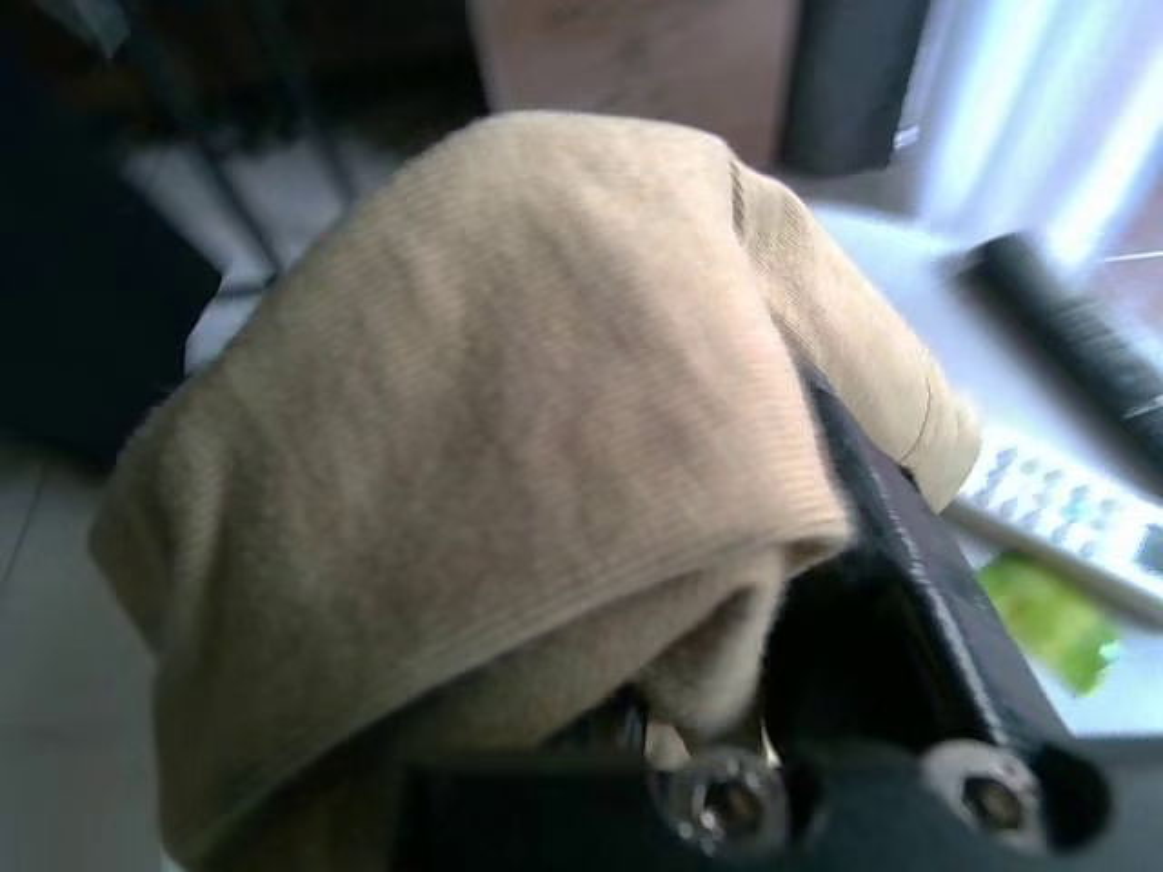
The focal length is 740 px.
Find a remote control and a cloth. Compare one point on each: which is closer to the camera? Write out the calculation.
Remote control: at (1071, 498), depth: about 26.0 cm
Cloth: at (473, 384), depth: about 5.8 cm
Depths: 5.8 < 26.0
Closer to the camera: cloth
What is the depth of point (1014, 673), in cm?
7.0
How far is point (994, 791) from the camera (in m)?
0.058
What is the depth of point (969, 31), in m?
0.799
